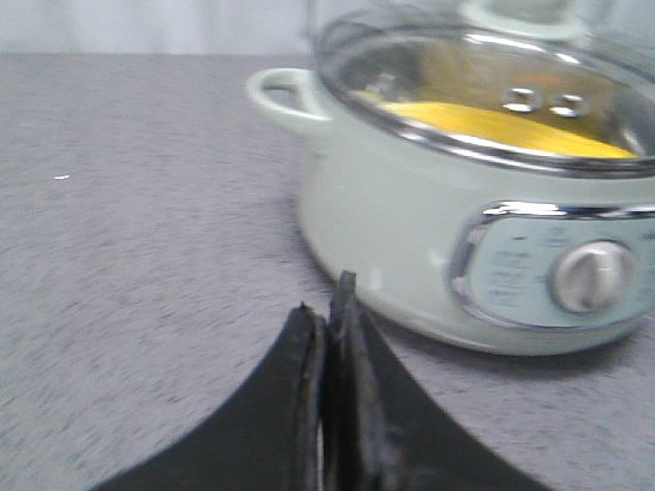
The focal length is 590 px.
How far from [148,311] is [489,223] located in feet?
0.681

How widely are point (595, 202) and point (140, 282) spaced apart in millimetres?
269

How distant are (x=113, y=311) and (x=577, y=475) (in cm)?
26.6

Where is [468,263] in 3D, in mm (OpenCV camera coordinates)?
(68, 9, 286)

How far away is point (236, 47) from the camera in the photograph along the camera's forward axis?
712mm

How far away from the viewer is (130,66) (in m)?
0.664

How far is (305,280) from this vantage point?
39.0 cm

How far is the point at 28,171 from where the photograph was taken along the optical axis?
47.3cm

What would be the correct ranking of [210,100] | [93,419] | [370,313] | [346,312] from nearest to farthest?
[346,312] → [93,419] → [370,313] → [210,100]

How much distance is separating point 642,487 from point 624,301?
3.46 inches

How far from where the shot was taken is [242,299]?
14.64 inches

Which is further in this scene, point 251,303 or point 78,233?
point 78,233

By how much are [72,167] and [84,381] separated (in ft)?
0.754

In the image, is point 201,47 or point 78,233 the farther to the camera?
point 201,47

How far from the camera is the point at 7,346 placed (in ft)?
1.084

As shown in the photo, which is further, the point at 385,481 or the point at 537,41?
the point at 537,41

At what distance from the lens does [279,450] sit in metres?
0.068

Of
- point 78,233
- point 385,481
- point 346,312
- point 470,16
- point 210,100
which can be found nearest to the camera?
point 385,481

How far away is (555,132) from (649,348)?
0.477 ft

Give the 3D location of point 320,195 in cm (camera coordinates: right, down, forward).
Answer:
(-0.4, -3.0, 34.6)

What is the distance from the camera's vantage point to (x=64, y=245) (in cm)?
40.2

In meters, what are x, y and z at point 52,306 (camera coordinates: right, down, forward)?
(-0.163, 0.036, 0.356)

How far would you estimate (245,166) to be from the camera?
0.505 meters
